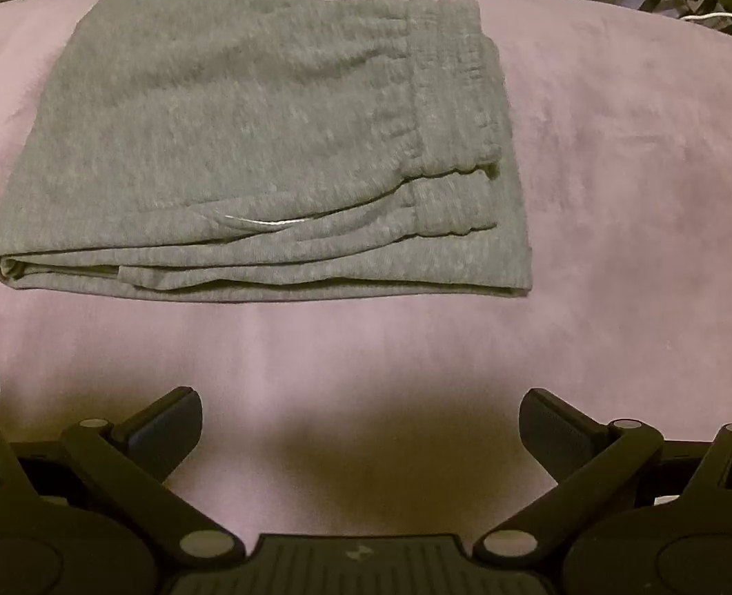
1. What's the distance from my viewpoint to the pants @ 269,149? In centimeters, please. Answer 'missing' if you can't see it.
29.6 centimeters
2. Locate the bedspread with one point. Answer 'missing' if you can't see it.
663,218
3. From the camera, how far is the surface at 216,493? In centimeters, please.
26.1 centimeters
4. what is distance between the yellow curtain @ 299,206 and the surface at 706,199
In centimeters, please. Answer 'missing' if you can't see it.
missing
